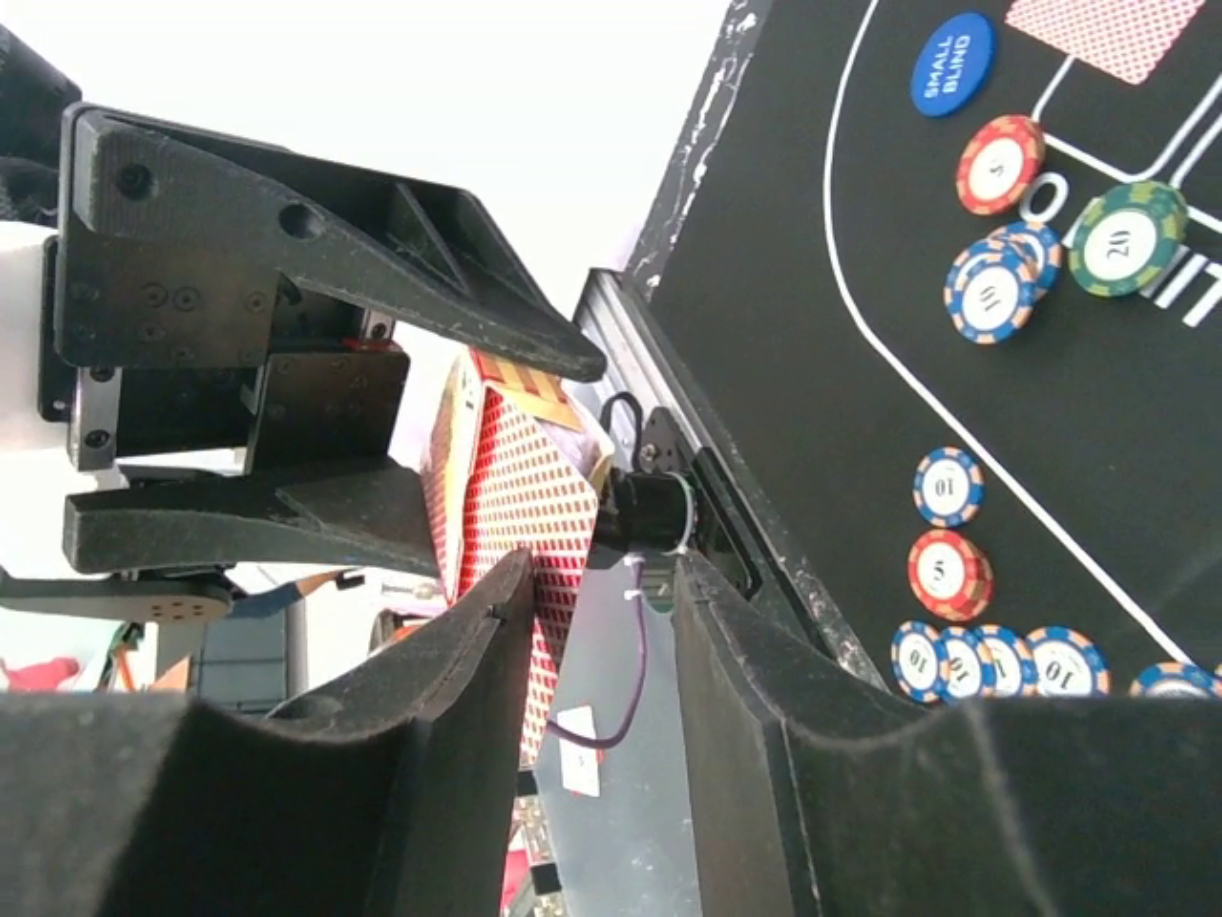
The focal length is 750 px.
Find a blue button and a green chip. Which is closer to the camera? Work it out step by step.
Blue button: pixel (951, 67), depth ≈ 38.3 cm
Green chip: pixel (1131, 234), depth ≈ 29.0 cm
Comparison: 29.0 < 38.3
Answer: green chip
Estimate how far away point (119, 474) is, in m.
0.209
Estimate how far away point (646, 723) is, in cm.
64.6
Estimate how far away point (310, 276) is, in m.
0.177
